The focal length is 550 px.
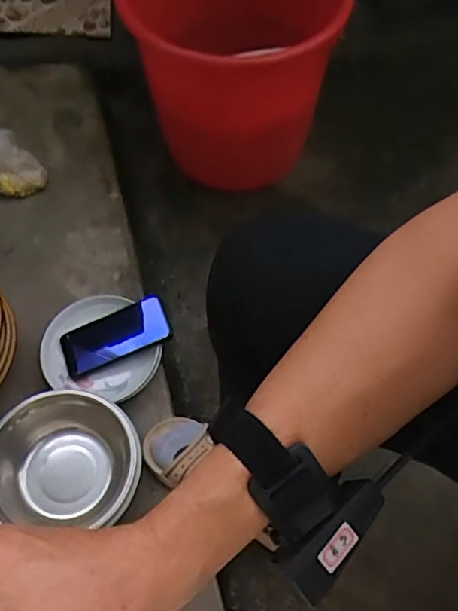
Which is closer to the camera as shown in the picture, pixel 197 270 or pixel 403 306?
pixel 403 306

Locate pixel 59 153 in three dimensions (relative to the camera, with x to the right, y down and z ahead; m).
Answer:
(-0.318, -0.284, 1.050)

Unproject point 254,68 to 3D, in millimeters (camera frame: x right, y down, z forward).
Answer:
(38, -346, 817)

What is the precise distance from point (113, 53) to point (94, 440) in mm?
807

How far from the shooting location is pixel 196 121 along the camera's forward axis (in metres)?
0.952

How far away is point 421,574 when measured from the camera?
0.787 metres

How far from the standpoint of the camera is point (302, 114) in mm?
905

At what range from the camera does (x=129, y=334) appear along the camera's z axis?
830 millimetres

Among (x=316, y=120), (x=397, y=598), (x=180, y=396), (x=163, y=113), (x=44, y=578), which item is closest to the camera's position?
(x=44, y=578)

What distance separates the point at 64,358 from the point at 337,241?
55.0 cm

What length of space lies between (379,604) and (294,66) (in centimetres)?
77.6

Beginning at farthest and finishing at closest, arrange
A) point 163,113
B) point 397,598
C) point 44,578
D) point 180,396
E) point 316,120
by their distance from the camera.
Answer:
1. point 316,120
2. point 163,113
3. point 180,396
4. point 397,598
5. point 44,578

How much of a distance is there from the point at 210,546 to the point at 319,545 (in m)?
0.066

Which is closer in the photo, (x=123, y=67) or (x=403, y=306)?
(x=403, y=306)

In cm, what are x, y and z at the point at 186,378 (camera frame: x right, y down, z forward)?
(-6.9, 12.1, 91.9)

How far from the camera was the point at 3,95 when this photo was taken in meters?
1.102

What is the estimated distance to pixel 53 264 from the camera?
3.120 feet

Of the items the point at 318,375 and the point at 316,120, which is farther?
the point at 316,120

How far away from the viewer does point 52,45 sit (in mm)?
1168

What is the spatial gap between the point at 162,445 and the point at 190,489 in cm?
50.3

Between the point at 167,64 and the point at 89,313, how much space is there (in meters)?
0.393

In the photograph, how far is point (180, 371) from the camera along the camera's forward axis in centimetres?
92.4

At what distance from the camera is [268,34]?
1.051 m
